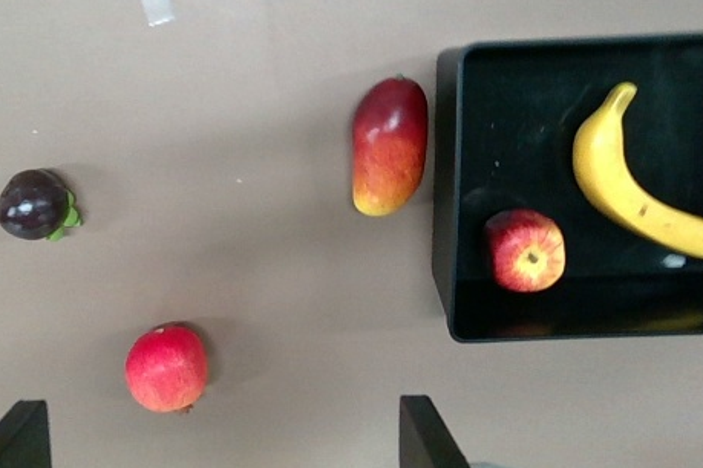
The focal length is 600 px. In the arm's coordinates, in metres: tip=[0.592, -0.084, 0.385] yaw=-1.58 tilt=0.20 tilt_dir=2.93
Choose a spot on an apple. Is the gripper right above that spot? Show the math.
Apple: at (524, 240)
Where the gripper would land: (271, 135)
Offset right in the image ≈ 0.220 m
Offset up in the image ≈ -0.085 m
Image right, in the arm's axes = (cos(yaw), sin(yaw)) = (cos(-1.58), sin(-1.58)) = (-0.009, -1.000)
Image up, in the arm's axes = (-sin(yaw), cos(yaw)) = (1.000, -0.009)
Move = offset right * image right + offset up * image up = 0.220 * (-0.009, -1.000) + (-0.085) * (1.000, -0.009) = (-0.087, -0.219) m
Target = tip + move = (0.592, -0.084) + (-0.087, -0.219) = (0.505, -0.303) m
Length of the move = sqrt((-0.087)^2 + (-0.219)^2) = 0.236 m
Lined up (within 0.02 m)? 0.236 >= 0.02, so no
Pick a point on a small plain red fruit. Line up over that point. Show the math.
Small plain red fruit: at (166, 367)
Where the gripper would land: (271, 135)
Offset right in the image ≈ -0.096 m
Offset up in the image ≈ -0.201 m
Image right, in the arm's axes = (cos(yaw), sin(yaw)) = (cos(-1.58), sin(-1.58)) = (-0.009, -1.000)
Image up, in the arm's axes = (-sin(yaw), cos(yaw)) = (1.000, -0.009)
Move = offset right * image right + offset up * image up = -0.096 * (-0.009, -1.000) + (-0.201) * (1.000, -0.009) = (-0.200, 0.098) m
Target = tip + move = (0.592, -0.084) + (-0.200, 0.098) = (0.392, 0.014) m
Length of the move = sqrt((-0.200)^2 + 0.098^2) = 0.223 m
Lined up to begin with (within 0.02 m)? 0.223 >= 0.02, so no
